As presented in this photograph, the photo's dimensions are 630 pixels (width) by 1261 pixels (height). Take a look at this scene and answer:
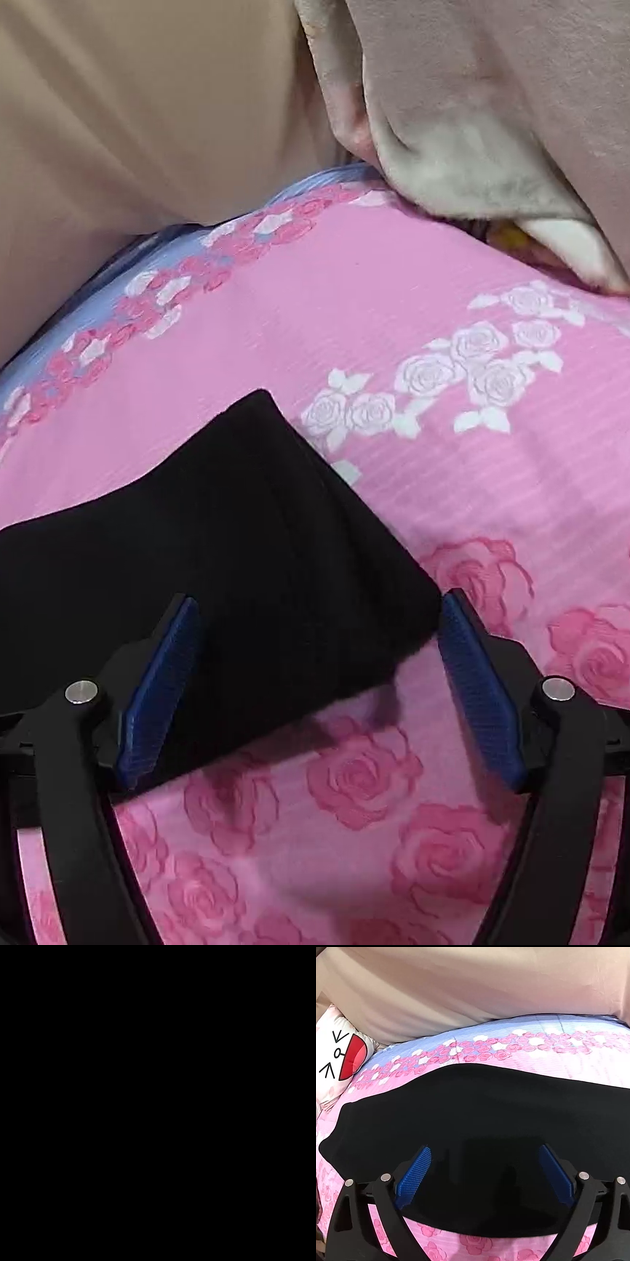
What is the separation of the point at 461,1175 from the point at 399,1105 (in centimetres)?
16.8

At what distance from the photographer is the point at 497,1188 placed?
132 millimetres

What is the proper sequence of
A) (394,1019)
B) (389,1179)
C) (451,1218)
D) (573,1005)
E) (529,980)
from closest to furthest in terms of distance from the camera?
1. (389,1179)
2. (451,1218)
3. (529,980)
4. (573,1005)
5. (394,1019)

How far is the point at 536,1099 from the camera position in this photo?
18.7 centimetres

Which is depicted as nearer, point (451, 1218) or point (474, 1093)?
point (451, 1218)

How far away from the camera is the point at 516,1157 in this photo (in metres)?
0.148

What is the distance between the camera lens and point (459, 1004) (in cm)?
34.4

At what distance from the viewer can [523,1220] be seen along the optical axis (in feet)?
0.343

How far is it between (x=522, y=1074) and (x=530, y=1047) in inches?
4.53

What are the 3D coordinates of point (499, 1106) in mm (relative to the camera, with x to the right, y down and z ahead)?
(35, 3, 193)

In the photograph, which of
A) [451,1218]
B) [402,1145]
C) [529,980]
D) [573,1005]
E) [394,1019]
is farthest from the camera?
[394,1019]

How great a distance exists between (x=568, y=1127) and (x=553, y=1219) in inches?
4.23

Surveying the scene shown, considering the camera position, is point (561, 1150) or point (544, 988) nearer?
point (561, 1150)

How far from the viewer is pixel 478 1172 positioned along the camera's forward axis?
148 millimetres

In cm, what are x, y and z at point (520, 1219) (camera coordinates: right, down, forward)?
(4.4, 11.2, 10.6)

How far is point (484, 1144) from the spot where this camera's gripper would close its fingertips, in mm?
38

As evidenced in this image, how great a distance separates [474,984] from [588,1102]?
34.4cm

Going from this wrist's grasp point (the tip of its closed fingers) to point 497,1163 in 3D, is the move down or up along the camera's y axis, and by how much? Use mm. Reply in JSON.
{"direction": "down", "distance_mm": 29}

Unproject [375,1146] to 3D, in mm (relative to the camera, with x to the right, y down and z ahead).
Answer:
(-164, 69, 201)

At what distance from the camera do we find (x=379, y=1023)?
1.317ft

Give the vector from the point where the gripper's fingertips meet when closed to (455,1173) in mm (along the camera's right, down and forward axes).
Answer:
(-30, 42, 22)

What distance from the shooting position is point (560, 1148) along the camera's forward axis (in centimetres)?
14.0

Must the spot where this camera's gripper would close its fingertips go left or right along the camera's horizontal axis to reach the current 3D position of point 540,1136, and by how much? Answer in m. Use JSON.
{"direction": "right", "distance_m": 0.068}

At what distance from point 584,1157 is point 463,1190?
0.453ft

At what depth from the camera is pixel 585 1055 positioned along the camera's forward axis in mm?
234

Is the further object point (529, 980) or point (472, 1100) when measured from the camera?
point (529, 980)

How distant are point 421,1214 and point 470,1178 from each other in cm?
7.6
